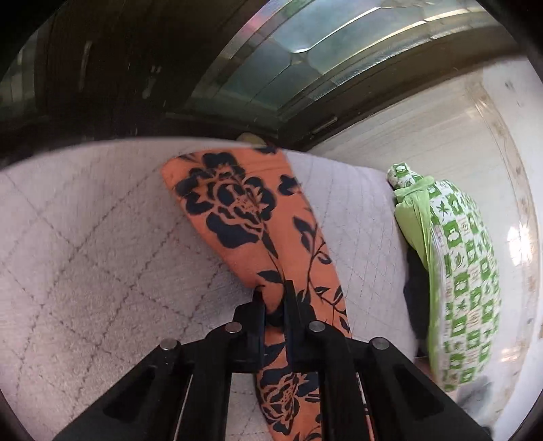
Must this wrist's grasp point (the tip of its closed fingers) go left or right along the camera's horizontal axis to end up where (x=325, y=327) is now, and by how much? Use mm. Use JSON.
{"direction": "right", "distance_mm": 22}

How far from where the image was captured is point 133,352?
72mm

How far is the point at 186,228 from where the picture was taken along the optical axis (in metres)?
0.110

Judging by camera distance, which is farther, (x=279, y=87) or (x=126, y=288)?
(x=279, y=87)

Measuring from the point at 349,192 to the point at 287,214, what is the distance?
0.157 m

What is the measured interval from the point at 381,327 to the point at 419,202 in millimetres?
214

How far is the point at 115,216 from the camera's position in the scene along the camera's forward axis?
8.4 cm

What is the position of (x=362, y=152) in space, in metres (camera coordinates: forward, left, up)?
(0.764, -0.387, 0.341)

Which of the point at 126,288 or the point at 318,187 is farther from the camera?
the point at 318,187

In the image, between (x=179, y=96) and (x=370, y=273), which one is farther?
(x=179, y=96)

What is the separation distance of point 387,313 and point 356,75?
2.104ft

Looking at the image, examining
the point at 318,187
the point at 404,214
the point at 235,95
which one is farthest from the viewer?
the point at 235,95

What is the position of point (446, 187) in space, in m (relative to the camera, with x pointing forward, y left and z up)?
(0.269, -0.316, 0.083)

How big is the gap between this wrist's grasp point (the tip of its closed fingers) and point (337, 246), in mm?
114

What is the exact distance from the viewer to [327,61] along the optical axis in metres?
0.405

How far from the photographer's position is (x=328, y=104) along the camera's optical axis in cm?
59.8

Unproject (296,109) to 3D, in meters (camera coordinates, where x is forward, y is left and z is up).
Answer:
(0.603, -0.088, 0.414)

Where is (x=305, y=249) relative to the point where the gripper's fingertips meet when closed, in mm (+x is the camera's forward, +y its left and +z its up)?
(19, -26, 23)

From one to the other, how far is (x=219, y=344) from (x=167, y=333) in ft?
0.142

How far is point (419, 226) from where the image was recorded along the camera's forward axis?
29.2 cm

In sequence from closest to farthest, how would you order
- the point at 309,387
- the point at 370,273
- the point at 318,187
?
the point at 309,387 < the point at 318,187 < the point at 370,273

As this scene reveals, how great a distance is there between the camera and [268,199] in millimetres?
143

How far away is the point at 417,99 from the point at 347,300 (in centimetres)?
84.0

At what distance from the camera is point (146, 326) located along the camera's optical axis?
8.1cm

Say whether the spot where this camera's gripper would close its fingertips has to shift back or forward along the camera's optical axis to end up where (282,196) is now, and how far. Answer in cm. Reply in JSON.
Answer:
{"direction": "forward", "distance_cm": 2.2}

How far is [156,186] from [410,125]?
872 millimetres

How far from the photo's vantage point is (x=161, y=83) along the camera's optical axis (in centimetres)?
34.2
